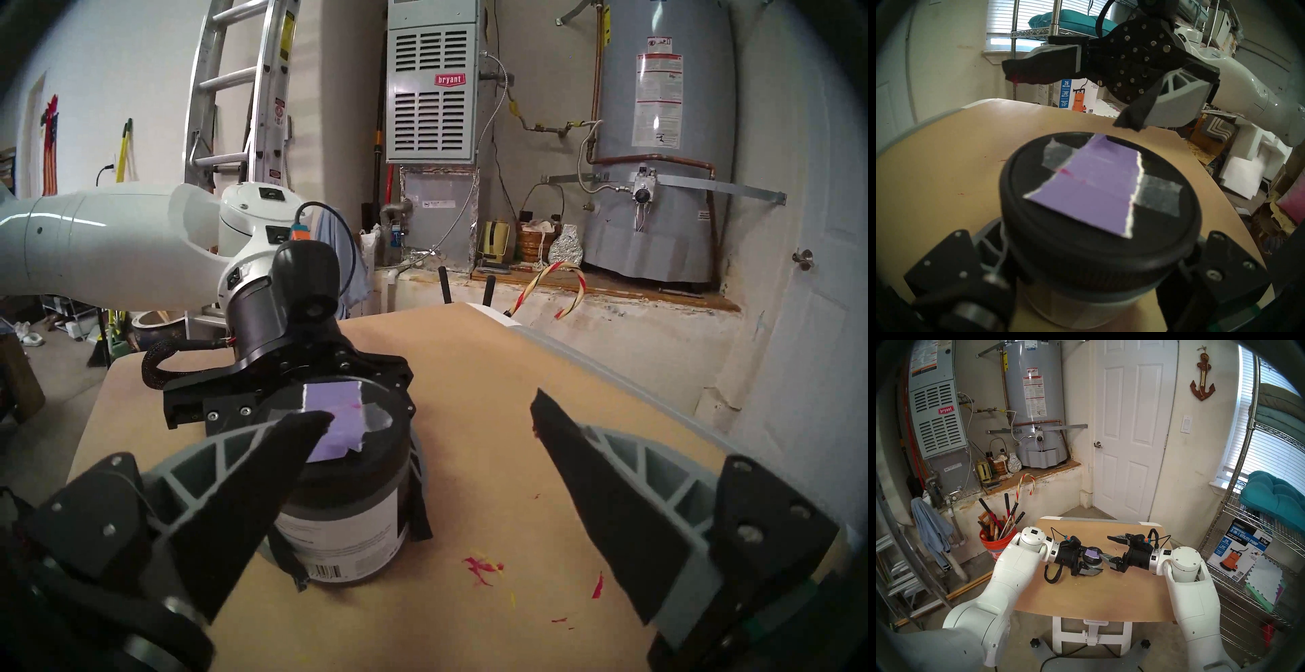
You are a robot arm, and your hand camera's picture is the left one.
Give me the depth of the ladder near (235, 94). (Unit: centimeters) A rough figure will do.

Roughly 127 centimeters.

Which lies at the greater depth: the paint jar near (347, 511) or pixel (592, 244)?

The more distant is pixel (592, 244).

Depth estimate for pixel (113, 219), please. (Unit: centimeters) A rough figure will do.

Approximately 19 centimeters.

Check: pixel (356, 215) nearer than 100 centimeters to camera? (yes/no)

No

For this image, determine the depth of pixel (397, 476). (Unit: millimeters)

Around 133 millimeters.

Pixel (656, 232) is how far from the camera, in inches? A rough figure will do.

I'd say 47 inches.

